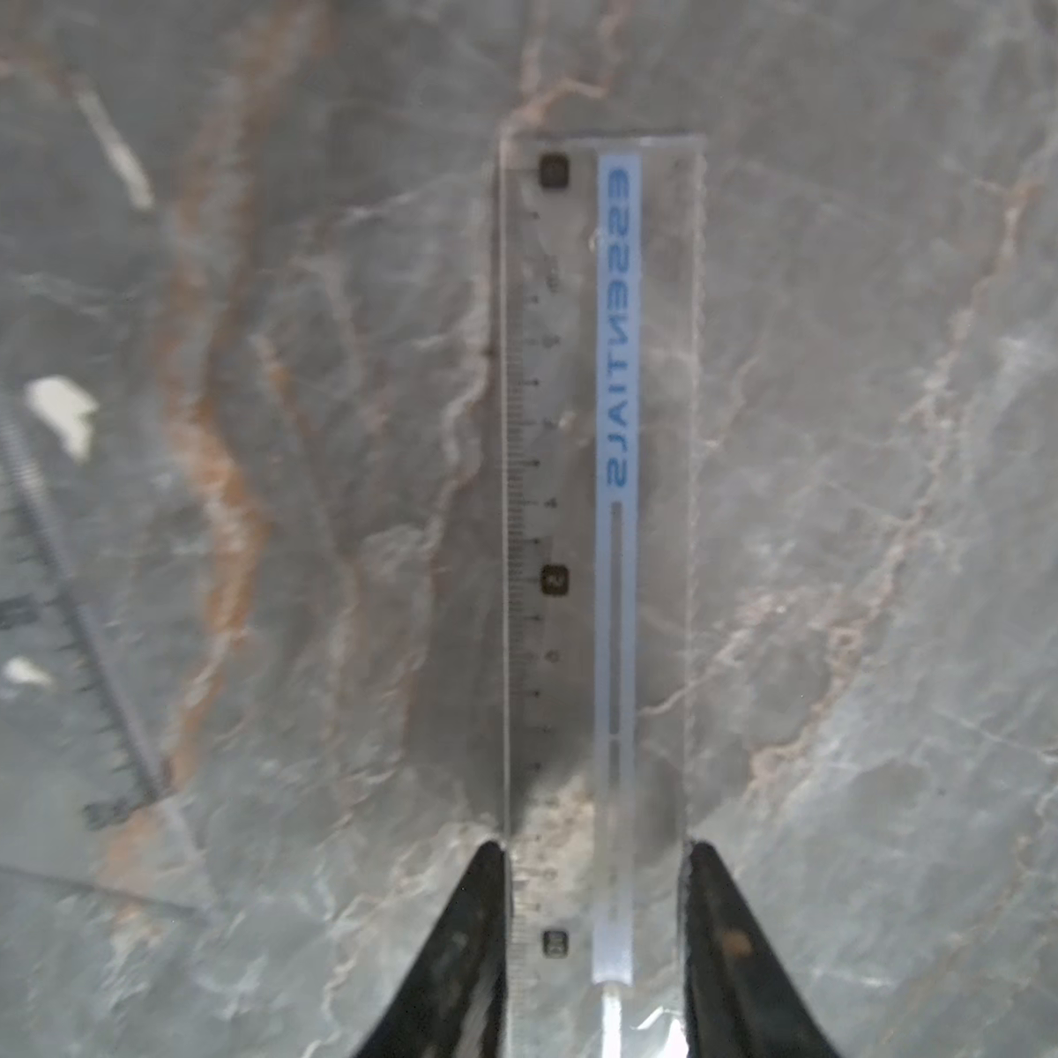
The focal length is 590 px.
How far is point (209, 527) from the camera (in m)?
0.091
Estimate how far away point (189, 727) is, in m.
0.098
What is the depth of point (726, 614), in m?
0.099
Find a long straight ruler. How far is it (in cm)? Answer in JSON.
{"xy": [597, 200], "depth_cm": 8.3}
